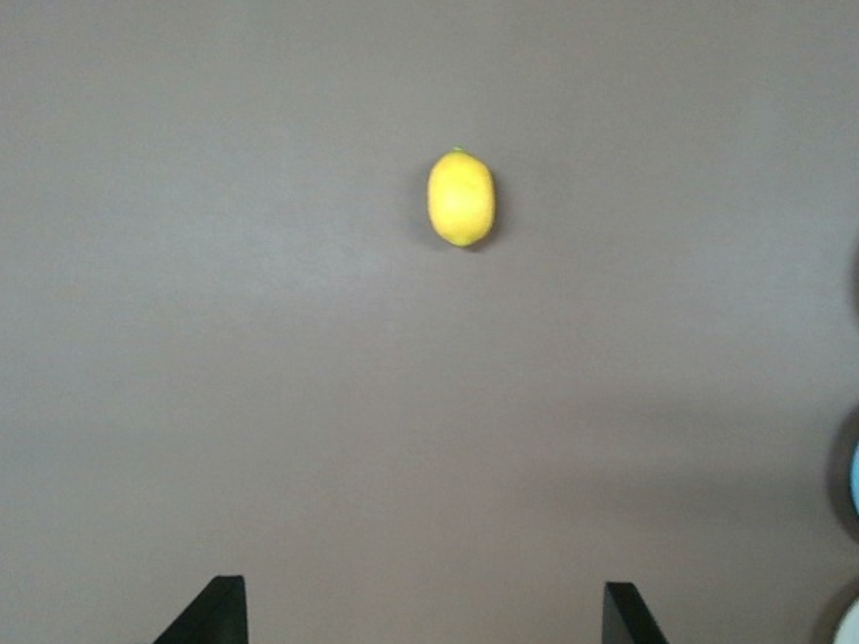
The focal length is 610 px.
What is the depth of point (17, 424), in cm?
64.9
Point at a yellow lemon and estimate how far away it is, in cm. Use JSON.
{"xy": [463, 199], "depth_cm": 55.2}
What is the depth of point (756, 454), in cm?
62.4
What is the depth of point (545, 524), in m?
0.64
